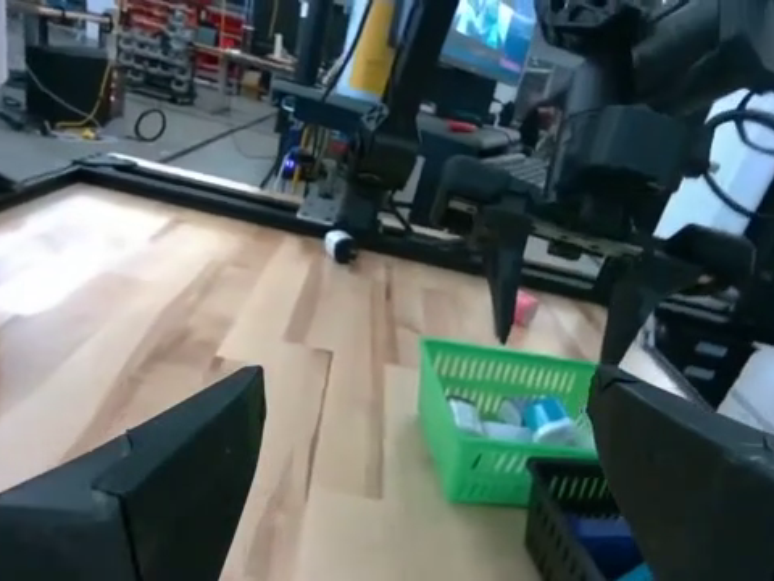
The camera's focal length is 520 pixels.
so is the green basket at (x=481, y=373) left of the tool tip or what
No

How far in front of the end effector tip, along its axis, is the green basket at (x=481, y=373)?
About 253 mm.

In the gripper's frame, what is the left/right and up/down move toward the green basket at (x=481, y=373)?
65 mm to the right, 133 mm down.

